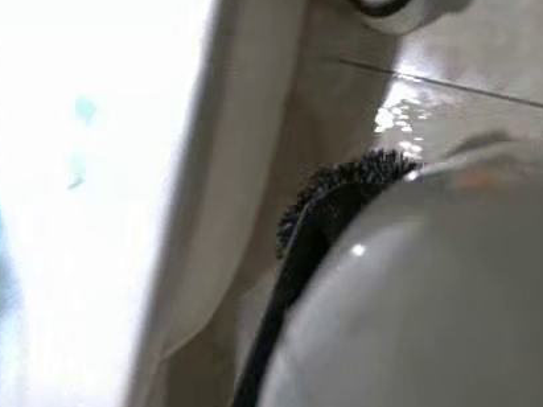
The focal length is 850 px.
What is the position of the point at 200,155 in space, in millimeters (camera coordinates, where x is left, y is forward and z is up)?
(29, 363, 20)

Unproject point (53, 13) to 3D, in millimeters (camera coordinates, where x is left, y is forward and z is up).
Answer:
(86, 353, 75)

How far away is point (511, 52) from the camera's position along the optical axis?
0.718m

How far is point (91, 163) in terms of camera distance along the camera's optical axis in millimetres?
359

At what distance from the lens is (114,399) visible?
37.1cm

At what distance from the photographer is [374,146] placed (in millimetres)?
750

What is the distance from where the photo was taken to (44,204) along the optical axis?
14.42 inches

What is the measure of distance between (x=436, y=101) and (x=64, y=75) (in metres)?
0.442

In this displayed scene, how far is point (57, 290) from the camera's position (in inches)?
14.57

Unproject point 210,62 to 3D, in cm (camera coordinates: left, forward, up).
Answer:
(2.4, 34.7, 5.5)

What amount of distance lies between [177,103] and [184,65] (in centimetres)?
1.5

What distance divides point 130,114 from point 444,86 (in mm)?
437

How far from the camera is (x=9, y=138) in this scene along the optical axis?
1.201 ft

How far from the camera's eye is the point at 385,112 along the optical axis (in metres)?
0.745

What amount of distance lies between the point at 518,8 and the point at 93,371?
0.504 metres

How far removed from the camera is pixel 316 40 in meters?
0.754
